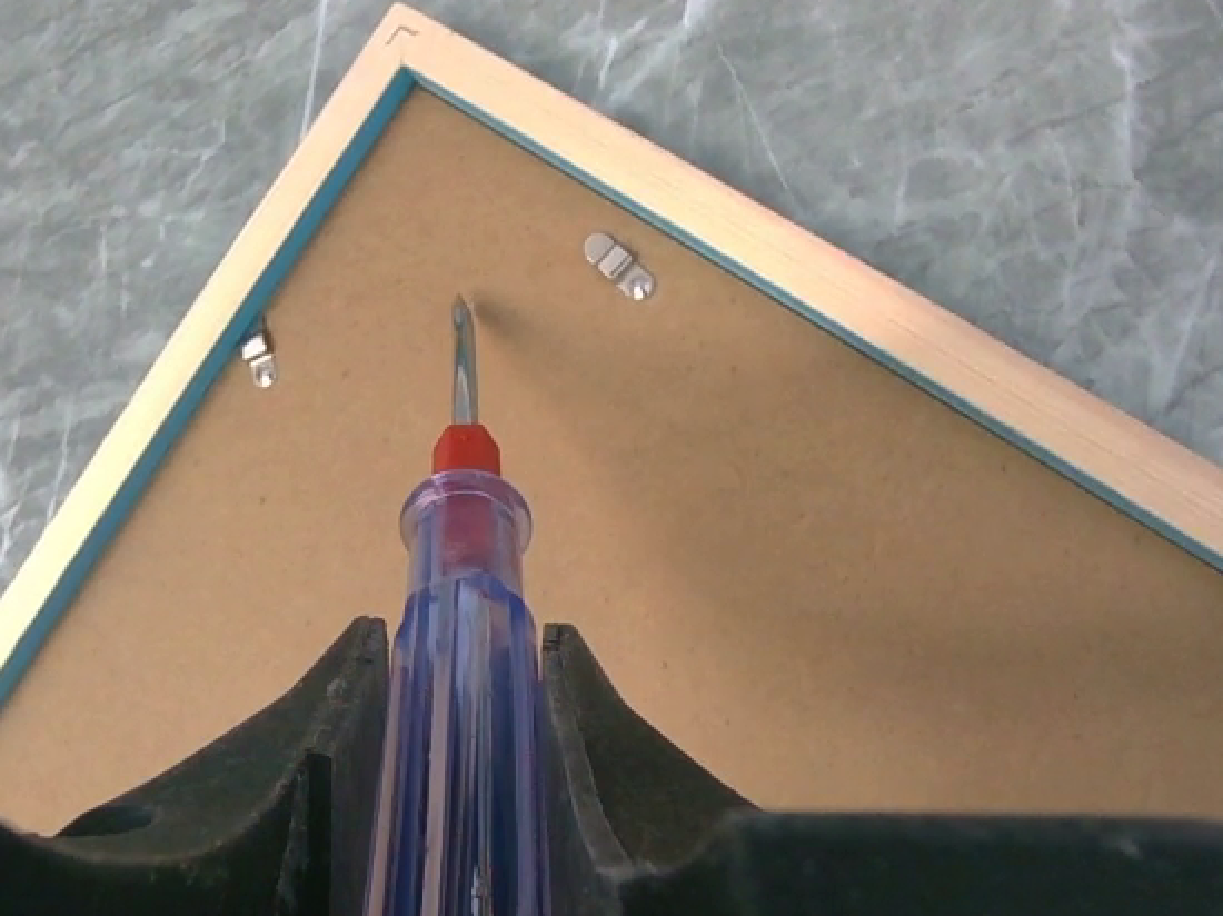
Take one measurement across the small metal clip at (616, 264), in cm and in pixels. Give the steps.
Physical size: about 2.3 cm
Opposite edges: (587, 239), (650, 292)
Size in the image = sqrt((650 - 587)^2 + (292 - 239)^2) = 82 px
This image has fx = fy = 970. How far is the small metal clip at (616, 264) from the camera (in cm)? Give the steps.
Depth = focal length * physical size / size in the image = 970 * 2.3 / 82 = 27.2 cm
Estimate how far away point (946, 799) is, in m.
0.215
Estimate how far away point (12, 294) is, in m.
0.339
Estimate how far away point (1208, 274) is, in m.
0.210
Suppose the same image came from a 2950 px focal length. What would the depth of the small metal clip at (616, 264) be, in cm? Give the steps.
Depth = focal length * physical size / size in the image = 2950 * 2.3 / 82 = 82.7 cm
